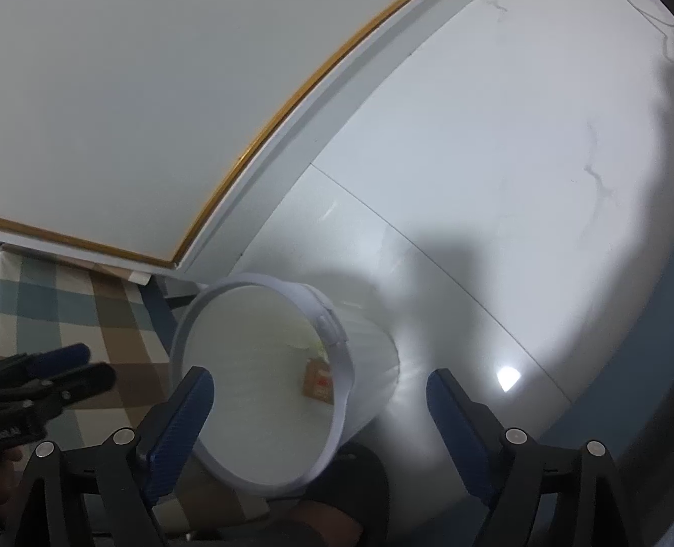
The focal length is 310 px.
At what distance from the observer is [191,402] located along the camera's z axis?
0.087 meters

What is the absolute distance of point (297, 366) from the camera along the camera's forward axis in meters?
0.437

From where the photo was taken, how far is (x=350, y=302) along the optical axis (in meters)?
0.460

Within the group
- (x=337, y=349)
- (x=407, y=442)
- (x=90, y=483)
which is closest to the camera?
(x=90, y=483)

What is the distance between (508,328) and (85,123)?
572 mm

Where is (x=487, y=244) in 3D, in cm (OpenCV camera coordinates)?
(20.3, -4.0, 38.4)

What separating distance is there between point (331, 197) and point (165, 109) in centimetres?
29.7

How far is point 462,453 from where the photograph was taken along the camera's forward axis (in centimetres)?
7.7

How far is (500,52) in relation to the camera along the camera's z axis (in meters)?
0.406

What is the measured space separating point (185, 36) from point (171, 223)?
0.280 m

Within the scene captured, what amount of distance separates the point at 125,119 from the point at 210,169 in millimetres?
160

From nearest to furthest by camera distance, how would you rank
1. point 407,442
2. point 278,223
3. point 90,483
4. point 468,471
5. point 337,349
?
1. point 90,483
2. point 468,471
3. point 337,349
4. point 407,442
5. point 278,223

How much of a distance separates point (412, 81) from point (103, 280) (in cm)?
62.5

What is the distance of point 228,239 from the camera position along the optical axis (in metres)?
0.532

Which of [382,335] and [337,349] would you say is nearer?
[337,349]

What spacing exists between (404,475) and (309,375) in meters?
0.205

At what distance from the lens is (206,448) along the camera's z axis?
257 mm

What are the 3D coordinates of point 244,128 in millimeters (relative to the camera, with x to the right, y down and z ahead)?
(-132, -214, 408)

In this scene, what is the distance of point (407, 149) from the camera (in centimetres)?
46.2

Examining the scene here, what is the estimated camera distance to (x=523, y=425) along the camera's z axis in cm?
31.4

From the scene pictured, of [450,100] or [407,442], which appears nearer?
[407,442]

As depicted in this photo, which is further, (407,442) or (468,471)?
(407,442)

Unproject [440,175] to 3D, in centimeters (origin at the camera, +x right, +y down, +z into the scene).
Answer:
(15.4, -14.6, 43.0)
